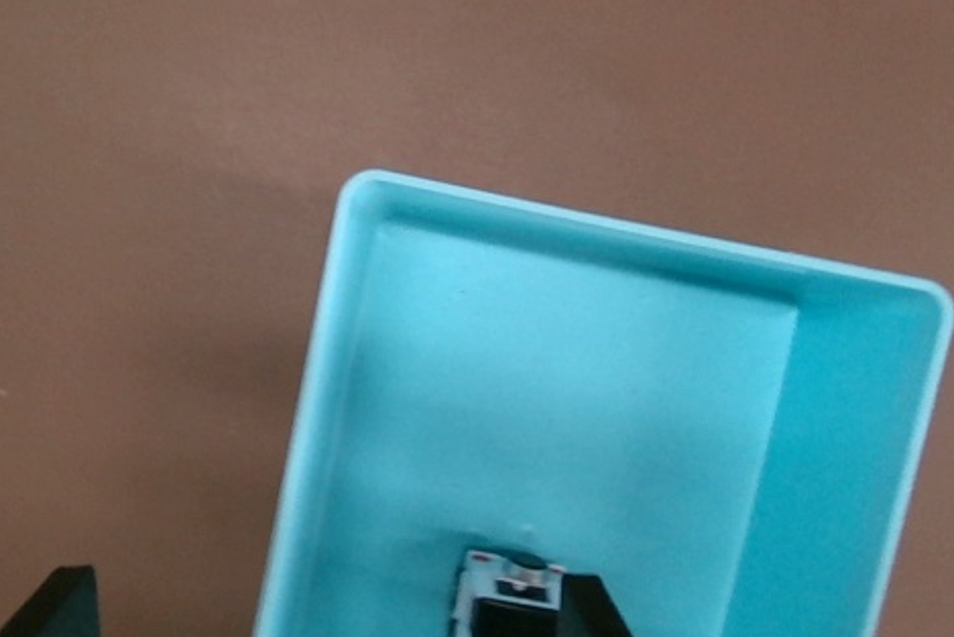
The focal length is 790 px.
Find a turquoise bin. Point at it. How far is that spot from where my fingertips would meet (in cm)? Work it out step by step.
Where the fingertips would meet: pixel (335, 593), depth ≈ 16.4 cm
Turquoise bin: pixel (682, 416), depth ≈ 40.6 cm
Forward = object depth − fingertip depth = 40.6 − 16.4 = 24.2 cm
Right of the fingertips ≈ 16.3 cm
Down from the fingertips ≈ -0.3 cm
Distance = √(forward² + right² + down²) = √(24.2² + 16.3² + (-0.3)²) = 29.2 cm
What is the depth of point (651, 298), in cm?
40.2
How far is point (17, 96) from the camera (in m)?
0.41
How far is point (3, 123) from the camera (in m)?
0.41
